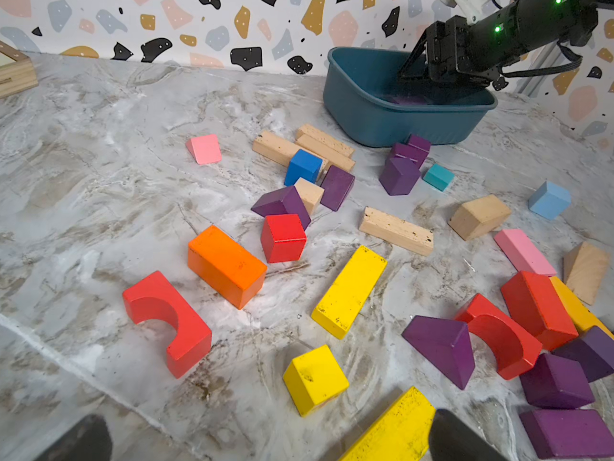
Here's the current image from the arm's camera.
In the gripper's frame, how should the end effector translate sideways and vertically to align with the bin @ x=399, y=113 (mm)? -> Right 164mm, then up 43mm.
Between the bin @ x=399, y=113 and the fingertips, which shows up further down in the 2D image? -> The fingertips.
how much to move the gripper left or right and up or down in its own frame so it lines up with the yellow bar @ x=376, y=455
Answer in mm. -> Right 63mm, then down 101mm.
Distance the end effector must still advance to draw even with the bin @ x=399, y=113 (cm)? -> 37cm.
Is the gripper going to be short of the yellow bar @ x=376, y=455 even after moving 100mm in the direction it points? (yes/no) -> No.
